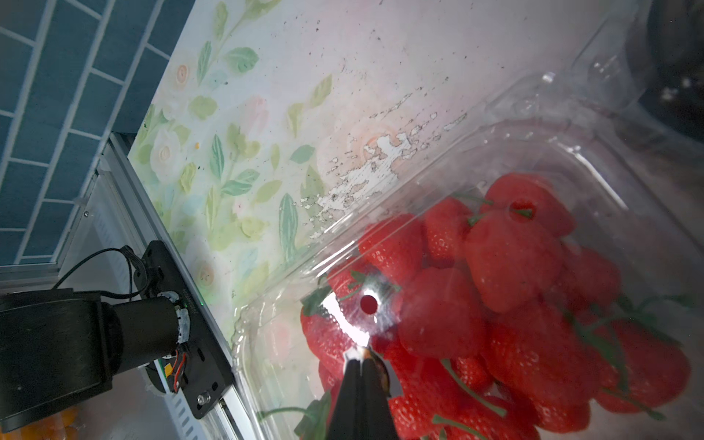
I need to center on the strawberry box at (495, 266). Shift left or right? right
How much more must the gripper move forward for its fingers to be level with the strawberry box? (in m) 0.028 metres
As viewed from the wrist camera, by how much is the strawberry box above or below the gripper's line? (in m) up 0.025 metres
